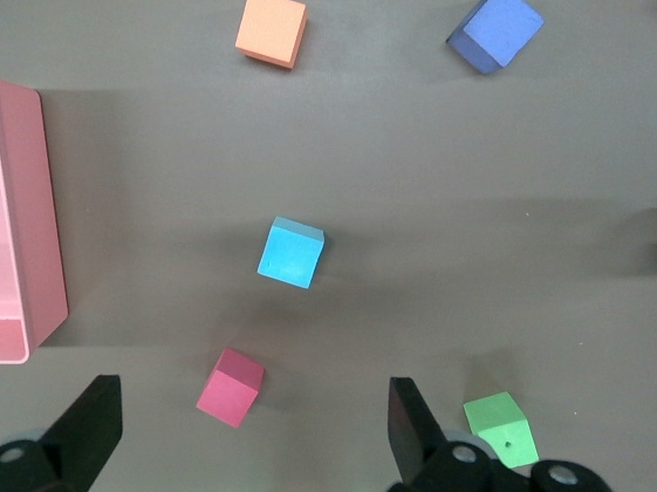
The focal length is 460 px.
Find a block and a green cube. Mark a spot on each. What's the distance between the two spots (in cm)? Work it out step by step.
Block: at (499, 26), depth ~ 45.5 cm
Green cube: at (497, 418), depth ~ 54.9 cm
Difference in the image plane ~ 44.1 cm
Depth difference = 54.9 - 45.5 = 9.4 cm
Distance = sqrt(difference in the image plane**2 + depth difference**2) = sqrt(44.1**2 + 9.4**2) = 45.1 cm
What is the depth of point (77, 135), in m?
0.563
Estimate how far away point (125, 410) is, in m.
0.624
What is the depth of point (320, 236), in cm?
52.2
